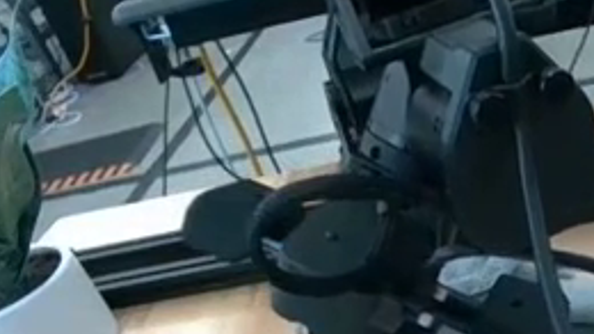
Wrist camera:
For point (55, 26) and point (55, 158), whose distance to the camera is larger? Between point (55, 26) and point (55, 158), the one lying at greater depth is point (55, 26).
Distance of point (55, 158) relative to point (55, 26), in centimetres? distance from point (55, 26) to point (55, 158) is roughly 88.3cm
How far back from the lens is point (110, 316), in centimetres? The depth of point (110, 316) is 59.2cm.
